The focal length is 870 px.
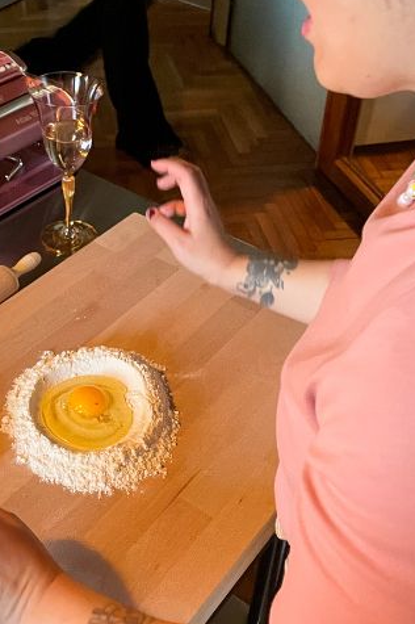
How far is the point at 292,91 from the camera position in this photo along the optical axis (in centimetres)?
325

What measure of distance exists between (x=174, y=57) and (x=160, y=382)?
3027mm

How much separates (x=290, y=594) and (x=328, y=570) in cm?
5

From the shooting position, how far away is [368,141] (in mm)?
2954

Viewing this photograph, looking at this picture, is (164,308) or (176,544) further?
(164,308)

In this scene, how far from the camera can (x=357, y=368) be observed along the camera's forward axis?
0.52m

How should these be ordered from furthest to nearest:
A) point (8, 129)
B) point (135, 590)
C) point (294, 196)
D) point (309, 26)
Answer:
point (294, 196) > point (8, 129) > point (135, 590) > point (309, 26)

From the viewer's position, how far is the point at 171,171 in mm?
1010

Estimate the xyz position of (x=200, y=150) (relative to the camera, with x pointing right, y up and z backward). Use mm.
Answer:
(-27, 587, -3142)

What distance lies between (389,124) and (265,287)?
6.79ft

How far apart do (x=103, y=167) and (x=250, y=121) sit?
69cm

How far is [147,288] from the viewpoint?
1.08m

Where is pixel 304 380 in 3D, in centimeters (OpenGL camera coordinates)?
(7, -5, -68)

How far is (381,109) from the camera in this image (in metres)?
2.88

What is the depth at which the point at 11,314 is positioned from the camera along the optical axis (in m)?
1.02

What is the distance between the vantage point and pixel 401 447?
477mm

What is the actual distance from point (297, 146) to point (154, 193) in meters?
0.68

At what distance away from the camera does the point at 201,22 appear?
4.02m

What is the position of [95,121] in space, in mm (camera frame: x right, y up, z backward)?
(-414, 702, -3173)

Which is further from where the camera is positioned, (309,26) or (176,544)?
(176,544)

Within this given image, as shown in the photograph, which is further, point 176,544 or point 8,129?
point 8,129

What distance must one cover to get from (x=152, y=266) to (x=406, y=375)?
25.8 inches

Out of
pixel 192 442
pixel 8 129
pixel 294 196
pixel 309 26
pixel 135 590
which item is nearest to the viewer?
pixel 309 26
